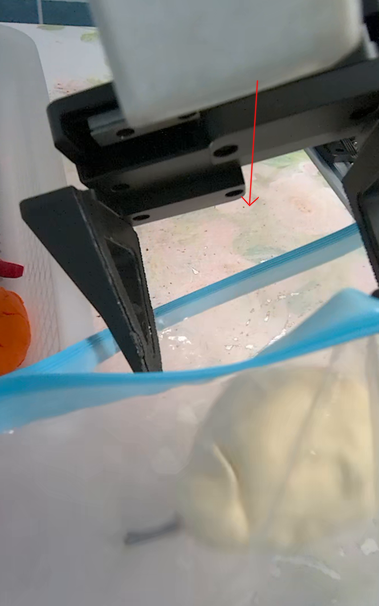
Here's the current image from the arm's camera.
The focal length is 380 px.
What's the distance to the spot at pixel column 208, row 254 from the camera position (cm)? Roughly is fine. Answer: 35 cm
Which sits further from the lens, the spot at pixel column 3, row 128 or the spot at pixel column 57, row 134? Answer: the spot at pixel column 3, row 128
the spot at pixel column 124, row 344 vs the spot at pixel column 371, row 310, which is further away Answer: the spot at pixel column 124, row 344
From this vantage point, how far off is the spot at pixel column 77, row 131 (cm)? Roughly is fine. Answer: 11 cm
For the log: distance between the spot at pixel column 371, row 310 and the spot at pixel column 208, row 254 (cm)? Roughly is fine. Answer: 27 cm
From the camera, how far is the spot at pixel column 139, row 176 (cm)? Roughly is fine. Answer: 12 cm
